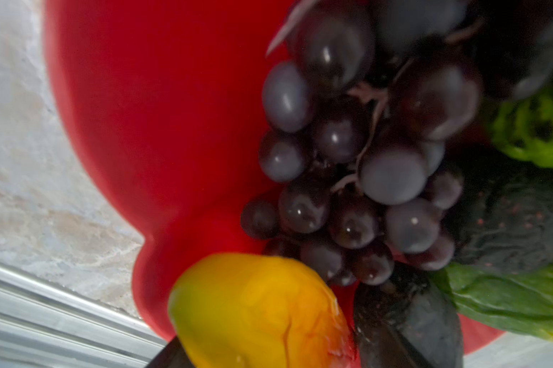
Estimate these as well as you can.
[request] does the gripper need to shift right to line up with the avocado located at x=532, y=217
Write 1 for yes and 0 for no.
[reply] 1
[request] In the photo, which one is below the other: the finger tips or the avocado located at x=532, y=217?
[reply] The finger tips.
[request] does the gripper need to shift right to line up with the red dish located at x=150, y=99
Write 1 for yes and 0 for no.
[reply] 0
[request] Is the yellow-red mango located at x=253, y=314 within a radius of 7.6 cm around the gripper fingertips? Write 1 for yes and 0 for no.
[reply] 1
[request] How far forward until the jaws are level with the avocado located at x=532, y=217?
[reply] 1.5 cm.
